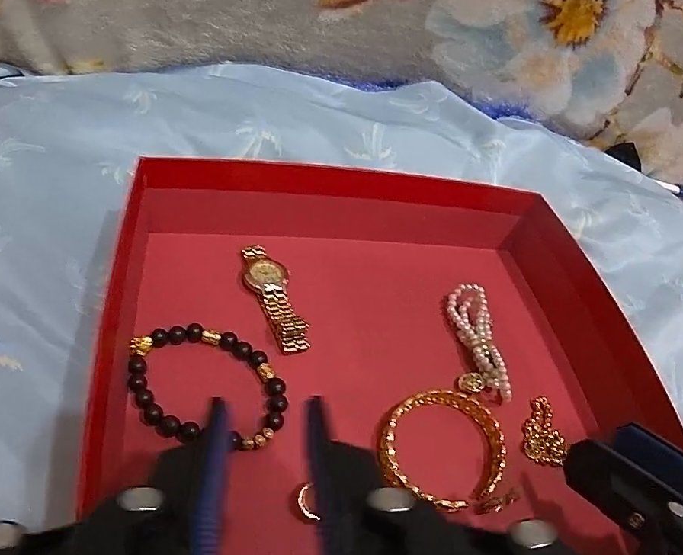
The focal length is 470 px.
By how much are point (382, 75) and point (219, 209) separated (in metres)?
0.237

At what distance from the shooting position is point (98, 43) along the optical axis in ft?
1.101

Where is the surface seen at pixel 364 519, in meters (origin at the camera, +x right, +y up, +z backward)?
(0.005, -0.043, -0.076)

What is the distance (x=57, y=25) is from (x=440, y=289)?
1.243 feet

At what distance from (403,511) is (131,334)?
151mm

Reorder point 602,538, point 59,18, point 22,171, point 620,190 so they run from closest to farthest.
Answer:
point 602,538 → point 22,171 → point 59,18 → point 620,190

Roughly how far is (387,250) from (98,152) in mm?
195

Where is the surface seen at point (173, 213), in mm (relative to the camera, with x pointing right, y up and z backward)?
(-88, 35, -234)

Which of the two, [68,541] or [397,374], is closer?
[68,541]

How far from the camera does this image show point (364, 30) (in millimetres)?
359

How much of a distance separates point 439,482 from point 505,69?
0.361m

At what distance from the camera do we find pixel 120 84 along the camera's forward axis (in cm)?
32.6

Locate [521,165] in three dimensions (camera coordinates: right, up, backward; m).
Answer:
(0.142, 0.087, -0.341)

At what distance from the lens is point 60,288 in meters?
0.196

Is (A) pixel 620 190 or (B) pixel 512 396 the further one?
(A) pixel 620 190

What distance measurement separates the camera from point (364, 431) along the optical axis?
0.189 metres

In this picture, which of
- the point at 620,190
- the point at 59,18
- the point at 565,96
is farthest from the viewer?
the point at 565,96

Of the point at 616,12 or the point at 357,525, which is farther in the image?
the point at 616,12

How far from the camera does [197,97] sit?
1.058 ft

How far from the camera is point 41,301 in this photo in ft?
0.617

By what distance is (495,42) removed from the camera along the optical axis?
0.364 m

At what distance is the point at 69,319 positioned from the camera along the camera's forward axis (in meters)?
0.187

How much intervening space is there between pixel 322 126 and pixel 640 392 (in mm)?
260
